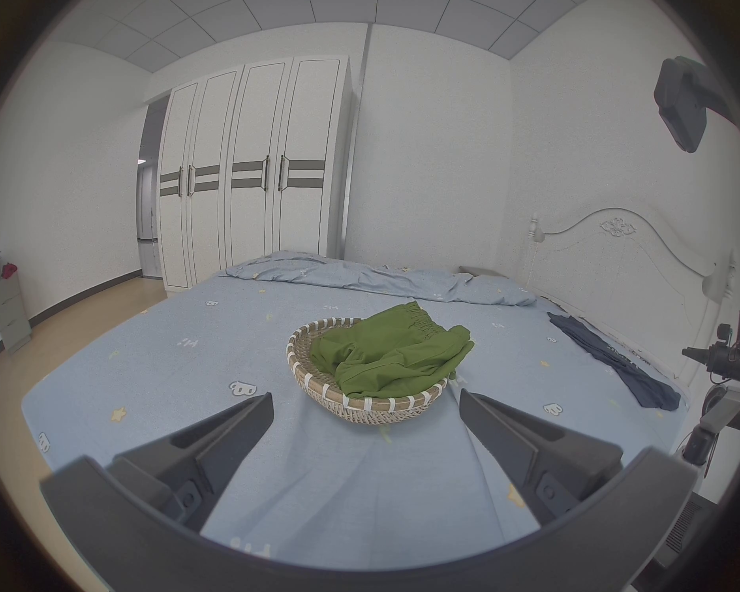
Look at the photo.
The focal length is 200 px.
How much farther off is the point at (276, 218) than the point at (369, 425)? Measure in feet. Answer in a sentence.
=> It's 3.3 ft farther away.
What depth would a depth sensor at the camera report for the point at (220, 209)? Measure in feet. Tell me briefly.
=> Close to 4.0 ft.
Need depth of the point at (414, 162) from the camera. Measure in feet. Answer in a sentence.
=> I'd estimate 5.3 ft.
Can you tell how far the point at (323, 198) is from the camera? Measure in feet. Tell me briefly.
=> Approximately 4.1 ft.
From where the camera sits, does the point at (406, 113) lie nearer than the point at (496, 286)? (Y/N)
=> N.
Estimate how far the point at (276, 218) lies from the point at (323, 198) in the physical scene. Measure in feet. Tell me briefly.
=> 1.2 ft
